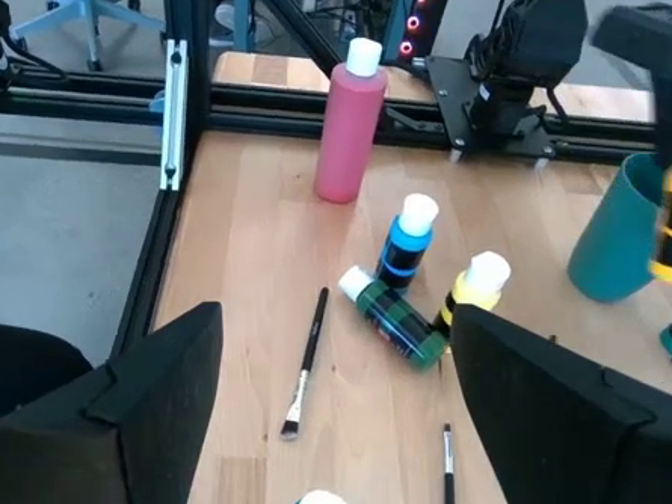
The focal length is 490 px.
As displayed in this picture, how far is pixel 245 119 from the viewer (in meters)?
0.564

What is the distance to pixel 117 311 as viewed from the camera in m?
1.315

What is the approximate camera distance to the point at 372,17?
85.14 inches

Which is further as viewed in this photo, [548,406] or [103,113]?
[103,113]

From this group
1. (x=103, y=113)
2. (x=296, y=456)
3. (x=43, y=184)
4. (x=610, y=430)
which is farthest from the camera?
(x=43, y=184)

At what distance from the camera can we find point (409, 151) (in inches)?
23.31

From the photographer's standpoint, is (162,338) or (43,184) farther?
(43,184)

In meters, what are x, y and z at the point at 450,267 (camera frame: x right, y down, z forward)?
(0.108, 0.015, 0.481)

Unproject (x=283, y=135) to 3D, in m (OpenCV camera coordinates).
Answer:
(-0.064, -0.139, 0.575)

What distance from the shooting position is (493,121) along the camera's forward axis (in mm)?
588

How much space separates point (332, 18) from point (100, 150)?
3.880 feet

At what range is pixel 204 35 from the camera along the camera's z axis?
1.617 ft

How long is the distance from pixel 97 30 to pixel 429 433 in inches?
93.86

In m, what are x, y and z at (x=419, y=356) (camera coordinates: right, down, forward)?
(0.063, 0.080, 0.385)

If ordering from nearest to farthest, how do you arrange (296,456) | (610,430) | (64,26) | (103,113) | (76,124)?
(610,430)
(296,456)
(103,113)
(76,124)
(64,26)

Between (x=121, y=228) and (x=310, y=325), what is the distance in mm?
1279

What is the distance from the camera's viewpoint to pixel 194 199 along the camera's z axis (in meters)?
0.490

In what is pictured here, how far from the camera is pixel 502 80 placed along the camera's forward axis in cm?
55.4

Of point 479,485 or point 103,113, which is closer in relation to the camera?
point 479,485

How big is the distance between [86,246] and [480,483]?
1.397 m

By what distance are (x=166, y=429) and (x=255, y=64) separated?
675 millimetres

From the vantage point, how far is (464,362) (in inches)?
4.04

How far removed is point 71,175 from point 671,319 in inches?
67.19
